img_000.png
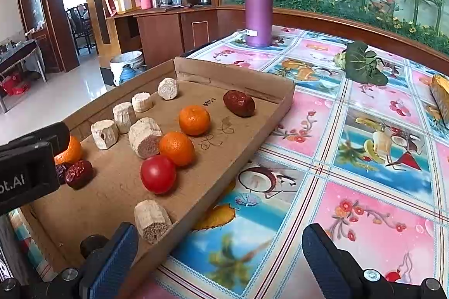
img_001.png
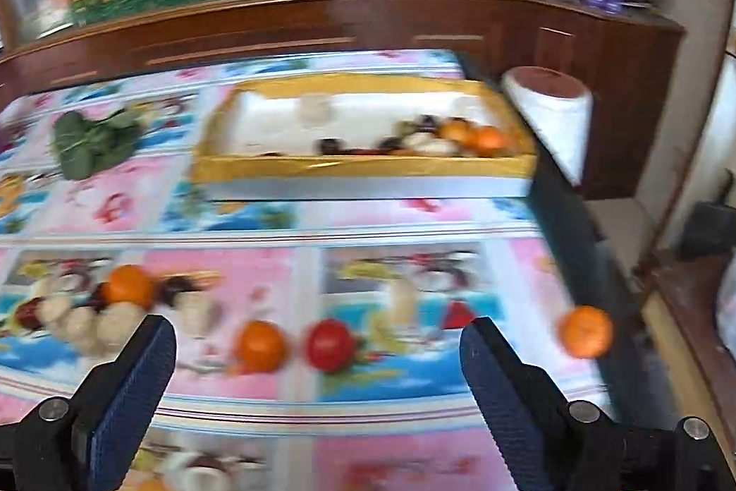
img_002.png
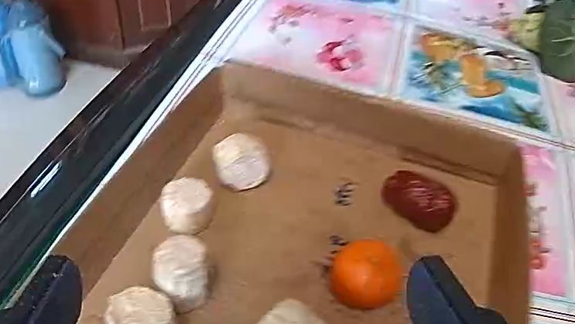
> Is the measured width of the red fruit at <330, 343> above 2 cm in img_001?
Yes
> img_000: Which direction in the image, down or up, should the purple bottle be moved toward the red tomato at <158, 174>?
Down
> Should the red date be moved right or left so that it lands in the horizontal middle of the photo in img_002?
Left
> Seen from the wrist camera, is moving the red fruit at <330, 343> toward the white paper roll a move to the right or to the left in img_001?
Right
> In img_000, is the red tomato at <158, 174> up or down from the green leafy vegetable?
Down
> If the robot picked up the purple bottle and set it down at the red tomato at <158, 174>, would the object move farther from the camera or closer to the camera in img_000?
Closer
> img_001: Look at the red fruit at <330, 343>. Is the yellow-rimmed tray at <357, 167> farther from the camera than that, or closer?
Farther
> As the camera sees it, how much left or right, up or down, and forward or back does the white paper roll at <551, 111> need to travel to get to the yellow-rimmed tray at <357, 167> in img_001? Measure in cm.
58.7 cm to the left, 21.3 cm down, 66.4 cm back
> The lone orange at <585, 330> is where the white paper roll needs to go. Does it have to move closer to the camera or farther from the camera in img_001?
Closer
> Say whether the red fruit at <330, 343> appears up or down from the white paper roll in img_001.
Down
